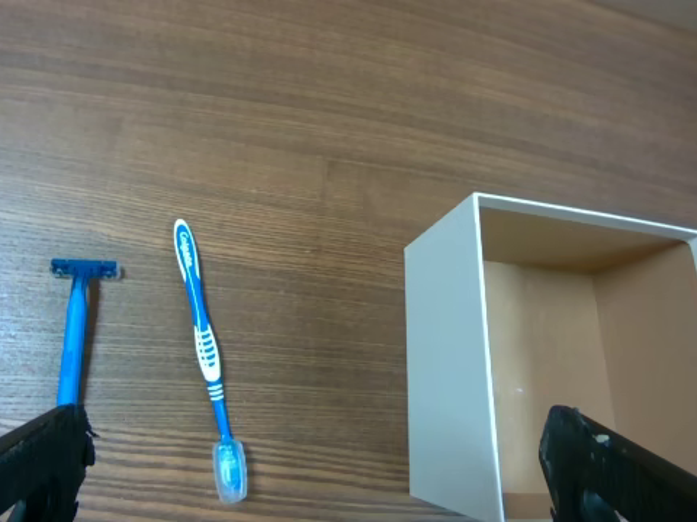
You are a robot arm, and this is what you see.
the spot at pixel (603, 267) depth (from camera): 0.413m
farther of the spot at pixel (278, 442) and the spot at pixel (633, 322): the spot at pixel (633, 322)
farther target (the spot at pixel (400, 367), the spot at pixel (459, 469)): the spot at pixel (400, 367)
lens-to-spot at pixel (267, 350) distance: 0.326m
